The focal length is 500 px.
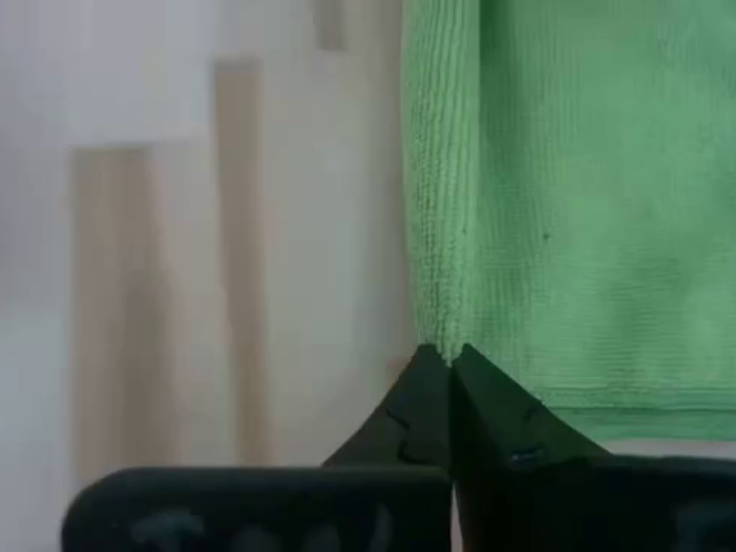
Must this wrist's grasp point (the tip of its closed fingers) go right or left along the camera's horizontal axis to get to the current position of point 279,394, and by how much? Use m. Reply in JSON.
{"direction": "left", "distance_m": 0.039}

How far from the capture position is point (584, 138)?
146mm

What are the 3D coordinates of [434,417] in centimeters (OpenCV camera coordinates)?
(1.0, 2.0, 7.1)

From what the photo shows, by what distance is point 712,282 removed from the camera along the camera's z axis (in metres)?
0.14

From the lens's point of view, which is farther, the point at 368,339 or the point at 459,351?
the point at 368,339

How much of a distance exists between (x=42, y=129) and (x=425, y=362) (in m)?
0.13

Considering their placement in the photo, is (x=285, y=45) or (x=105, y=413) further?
(x=285, y=45)

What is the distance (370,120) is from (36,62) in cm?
10.1

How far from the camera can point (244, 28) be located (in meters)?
0.16

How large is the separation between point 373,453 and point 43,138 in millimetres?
142

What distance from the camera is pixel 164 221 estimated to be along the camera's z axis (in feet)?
0.47

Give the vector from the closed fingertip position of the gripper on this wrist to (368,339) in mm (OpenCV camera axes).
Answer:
(-15, -1, 31)

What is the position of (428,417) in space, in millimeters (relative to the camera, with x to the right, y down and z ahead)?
(9, 20, 71)

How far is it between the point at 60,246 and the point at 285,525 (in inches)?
5.33

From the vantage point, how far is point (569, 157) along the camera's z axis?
144mm

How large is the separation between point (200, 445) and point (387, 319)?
0.06 meters

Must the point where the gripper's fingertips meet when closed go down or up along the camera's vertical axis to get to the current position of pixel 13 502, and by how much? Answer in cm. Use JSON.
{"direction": "down", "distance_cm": 3.9}

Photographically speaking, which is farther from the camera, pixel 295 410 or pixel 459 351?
pixel 295 410

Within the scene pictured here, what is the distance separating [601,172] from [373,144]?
0.07 metres

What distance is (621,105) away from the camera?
15.0 centimetres

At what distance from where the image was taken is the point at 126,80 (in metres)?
0.15

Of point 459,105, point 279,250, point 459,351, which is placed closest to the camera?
point 459,351

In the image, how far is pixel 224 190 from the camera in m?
0.15

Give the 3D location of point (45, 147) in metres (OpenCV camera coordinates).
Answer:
(-0.093, -0.037, 0.147)

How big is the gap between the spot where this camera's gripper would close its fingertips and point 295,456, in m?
0.05

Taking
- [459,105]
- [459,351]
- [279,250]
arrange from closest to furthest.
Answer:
[459,351], [459,105], [279,250]

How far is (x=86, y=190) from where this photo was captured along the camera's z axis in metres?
0.14
